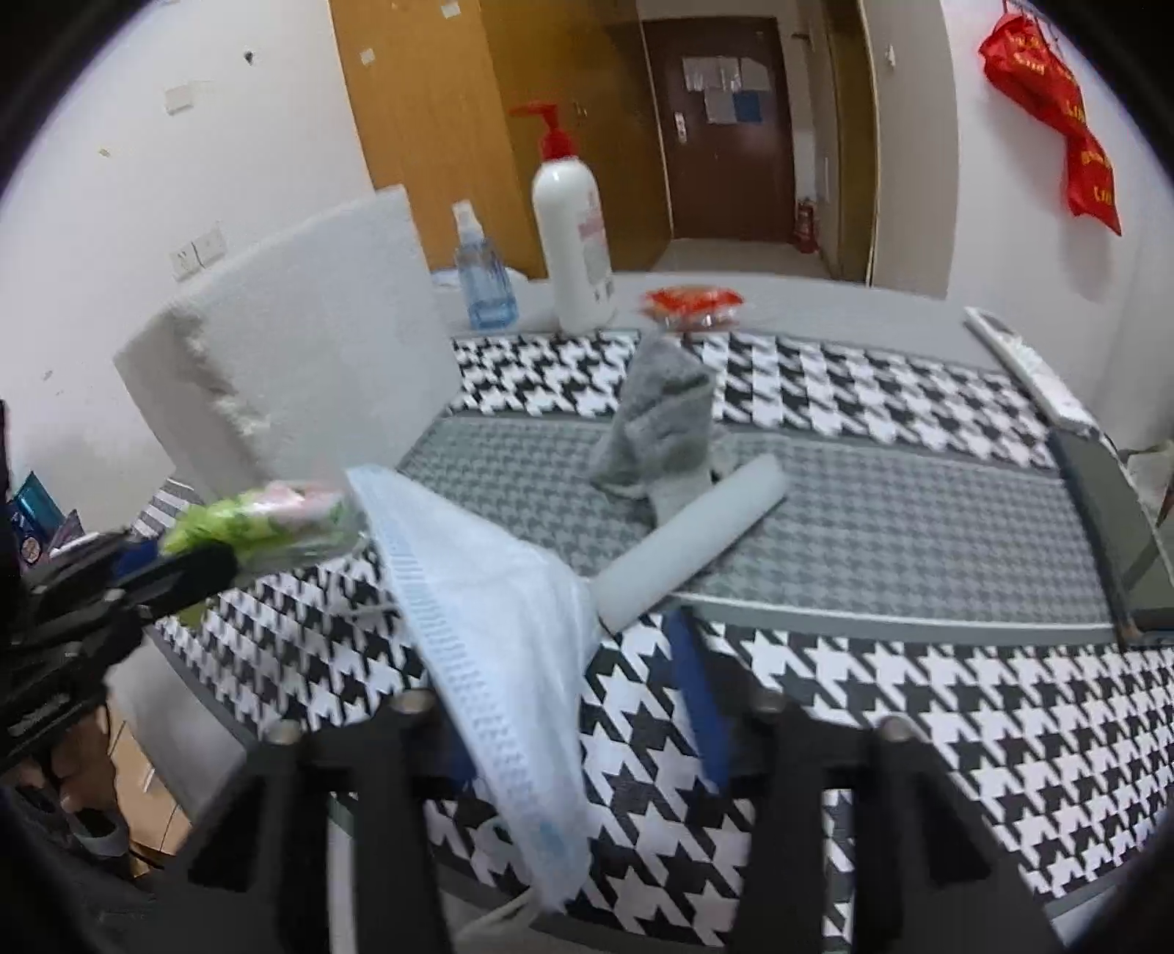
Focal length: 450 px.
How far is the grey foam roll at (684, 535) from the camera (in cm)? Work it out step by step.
True size: about 2.3 cm
Endpoints: (671, 518), (707, 565)
Size in pixels = sqrt((707 - 671)^2 + (565 - 518)^2) = 59 px
Depth = focal length * true size / size in pixels = 450 * 2.3 / 59 = 17.5 cm
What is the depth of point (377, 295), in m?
0.222
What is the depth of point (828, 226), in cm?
229.1
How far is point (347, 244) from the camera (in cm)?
19.0
